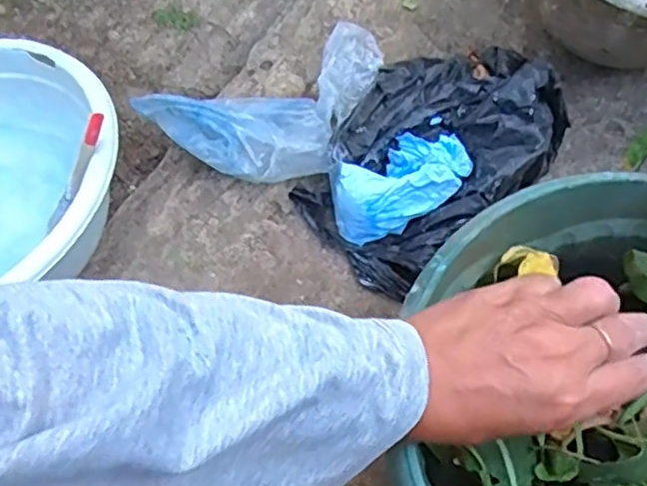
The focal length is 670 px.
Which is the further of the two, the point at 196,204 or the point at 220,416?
the point at 196,204

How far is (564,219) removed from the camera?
0.43m

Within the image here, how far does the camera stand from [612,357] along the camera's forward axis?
0.32 m

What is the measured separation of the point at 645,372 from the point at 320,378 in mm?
174

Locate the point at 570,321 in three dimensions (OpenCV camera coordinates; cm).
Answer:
(11.8, 3.7, 31.9)

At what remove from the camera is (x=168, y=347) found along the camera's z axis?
23.7 centimetres

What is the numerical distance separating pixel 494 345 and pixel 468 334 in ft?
0.04

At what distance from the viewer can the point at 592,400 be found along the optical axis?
0.31 m

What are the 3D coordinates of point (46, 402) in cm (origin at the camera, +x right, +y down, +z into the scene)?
(-9.0, 5.2, 21.5)

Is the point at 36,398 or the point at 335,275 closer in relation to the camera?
the point at 36,398

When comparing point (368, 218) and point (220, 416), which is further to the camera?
point (368, 218)

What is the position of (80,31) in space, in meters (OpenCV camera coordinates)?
(-0.277, -0.240, 0.766)

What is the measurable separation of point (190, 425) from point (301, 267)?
1.218 feet

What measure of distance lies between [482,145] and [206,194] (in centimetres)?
25.9

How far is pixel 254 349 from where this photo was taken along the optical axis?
0.27 m

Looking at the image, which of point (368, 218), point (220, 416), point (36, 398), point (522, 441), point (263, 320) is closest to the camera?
point (36, 398)

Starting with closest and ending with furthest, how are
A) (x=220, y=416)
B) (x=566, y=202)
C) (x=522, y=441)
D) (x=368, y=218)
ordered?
1. (x=220, y=416)
2. (x=522, y=441)
3. (x=566, y=202)
4. (x=368, y=218)

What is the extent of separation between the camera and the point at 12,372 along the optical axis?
0.680 ft

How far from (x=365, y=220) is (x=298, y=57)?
8.81 inches

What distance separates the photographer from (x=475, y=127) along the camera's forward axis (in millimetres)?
608

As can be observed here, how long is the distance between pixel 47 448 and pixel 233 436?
70 mm

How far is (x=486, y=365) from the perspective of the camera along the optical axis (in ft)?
1.01

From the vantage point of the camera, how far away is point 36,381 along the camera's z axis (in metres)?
0.21
